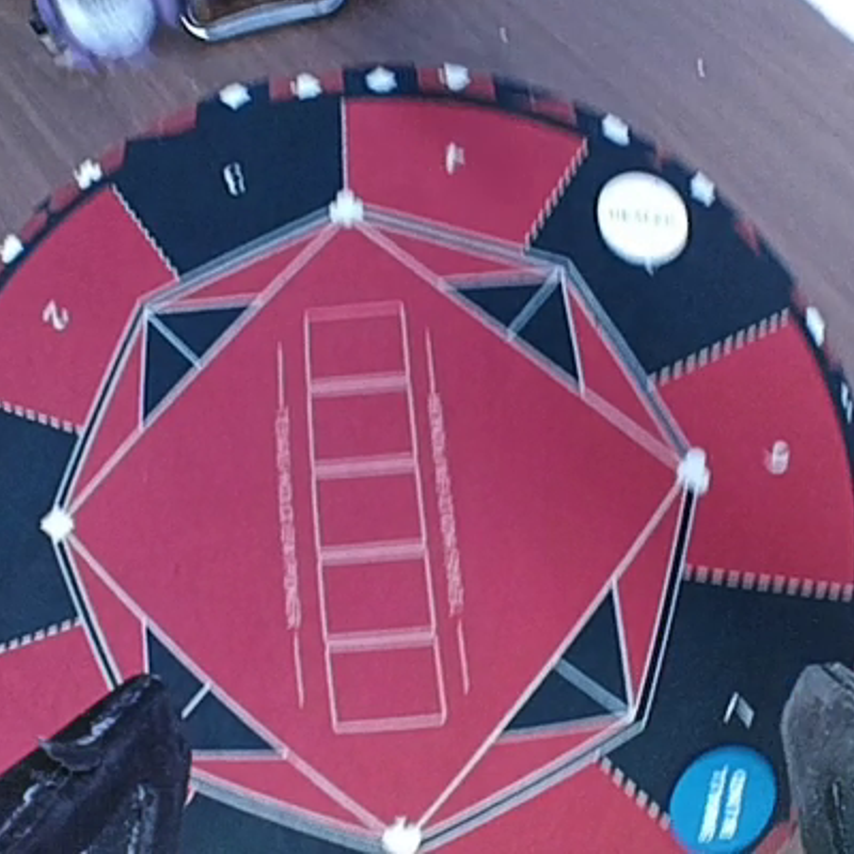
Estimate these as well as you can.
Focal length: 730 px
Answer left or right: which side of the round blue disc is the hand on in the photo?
left

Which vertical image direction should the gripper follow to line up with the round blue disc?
down

